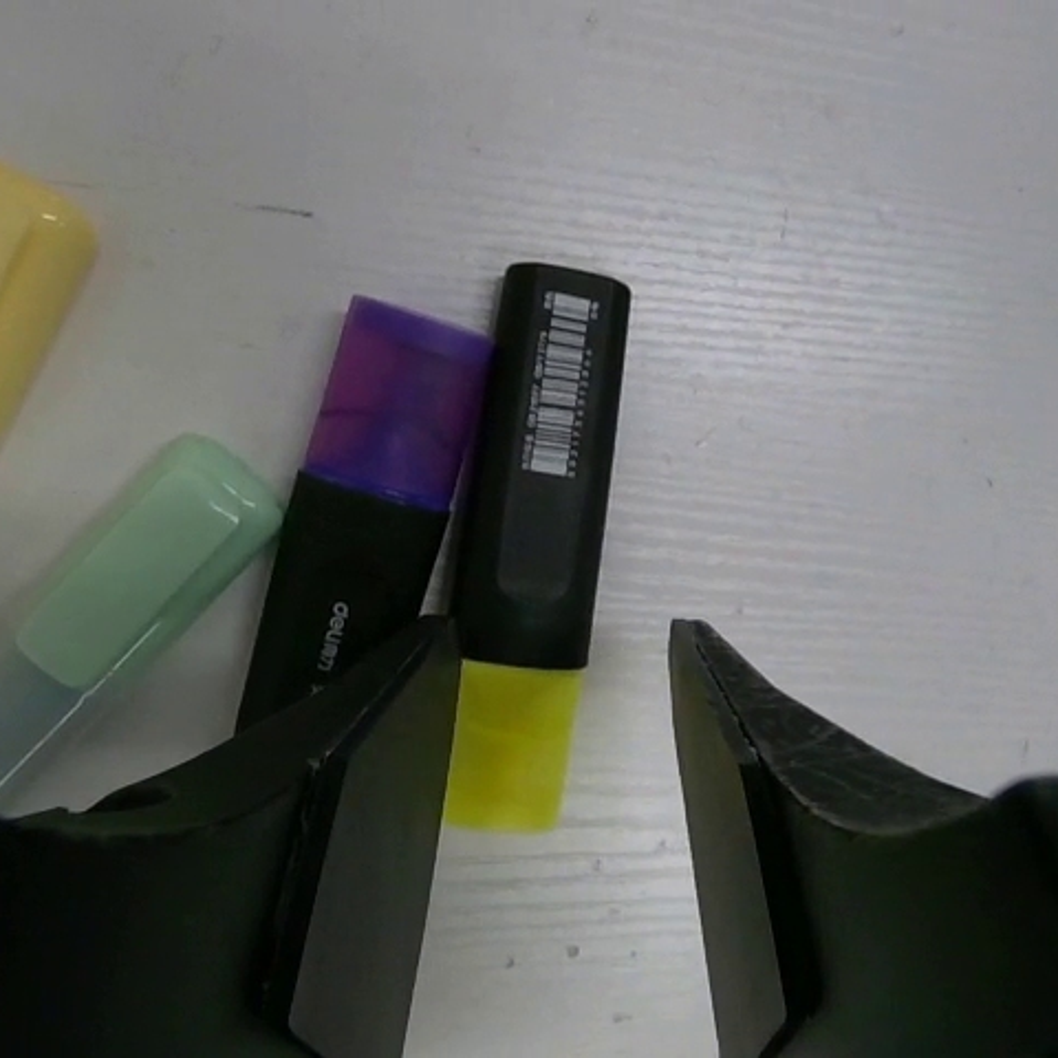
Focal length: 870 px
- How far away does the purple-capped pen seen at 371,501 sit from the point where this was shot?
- ~14.8 cm.
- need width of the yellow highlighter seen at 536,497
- ~2.5 cm.
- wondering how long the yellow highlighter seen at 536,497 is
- ~10.3 cm.
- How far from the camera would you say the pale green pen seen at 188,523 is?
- ~14.4 cm.
